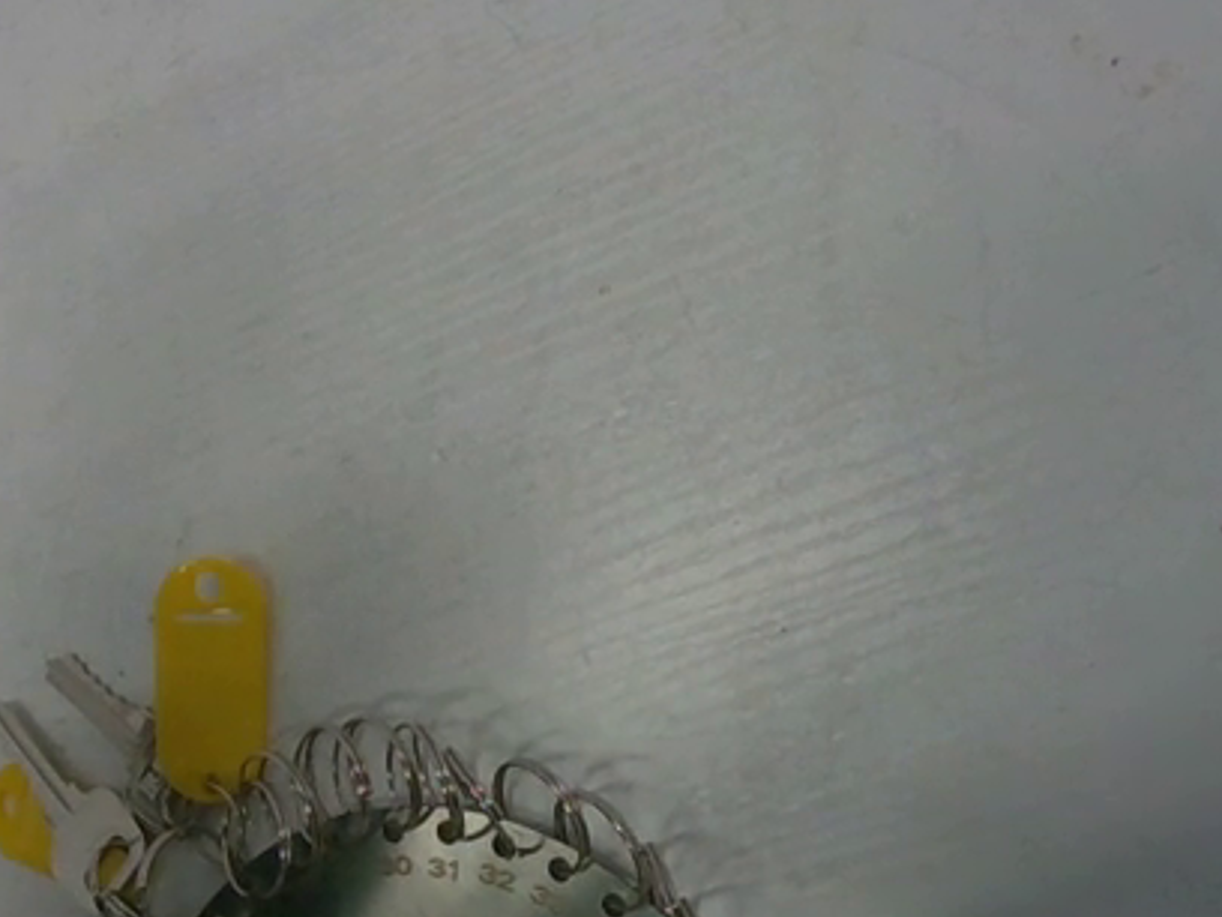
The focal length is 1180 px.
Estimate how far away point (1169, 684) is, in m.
0.16
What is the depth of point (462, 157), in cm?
20.7
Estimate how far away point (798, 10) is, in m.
0.18
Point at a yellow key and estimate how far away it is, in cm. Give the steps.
Pixel: (214, 612)
Edges: (211, 558), (211, 798)
Apparent span = 798 - 558 = 240 px
Actual span ~ 4.6 cm
Distance from the camera = focal length * actual span / apparent span = 1180 * 4.6 / 240 = 22.6 cm
